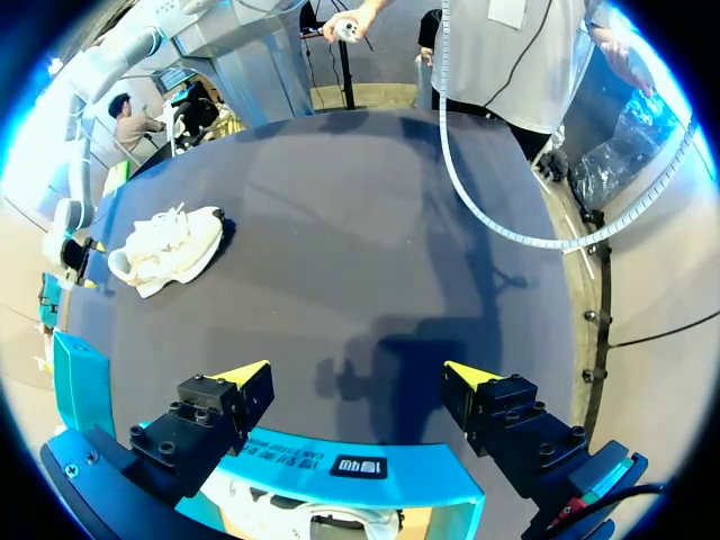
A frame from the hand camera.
(1) Under 14cm from the camera, pixel (x=307, y=267)? (yes/no)
Solution: No
(2) Could you estimate how far pixel (x=169, y=235) is from the camera? A rough figure will do.
Solution: 30cm
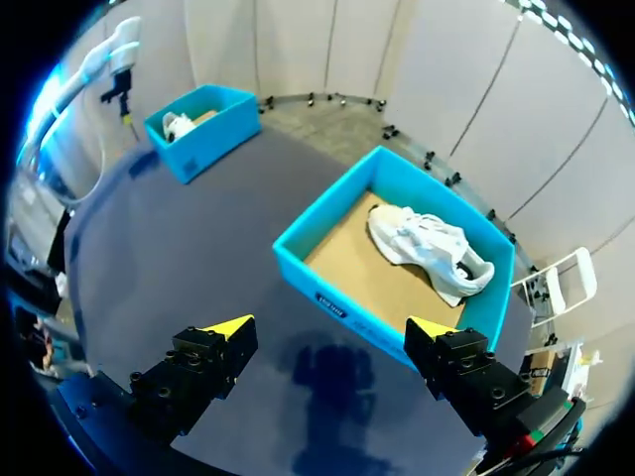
(3) Under 18cm from the camera, pixel (x=385, y=157)? (yes/no)
Solution: No
(4) Could you estimate how far pixel (x=281, y=309) is from the camera? A rough figure will do.
Solution: 37cm
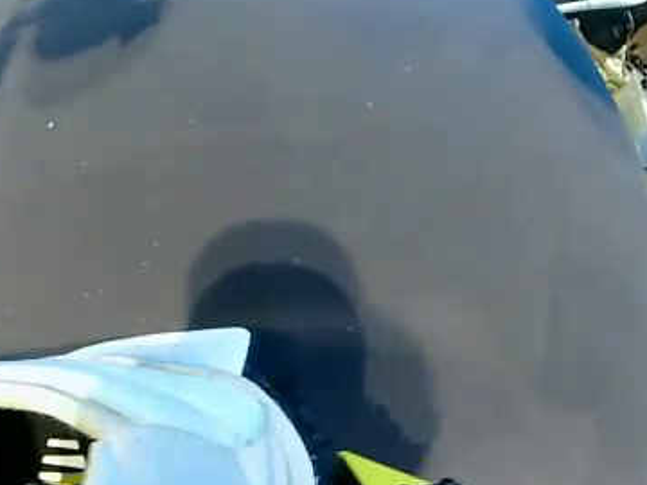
(5) Under 47cm from the camera, pixel (x=538, y=148)? (yes/no)
Solution: Yes
(6) Could you estimate how far pixel (x=155, y=315) is from the camera? A rough figure will do.
Solution: 14cm
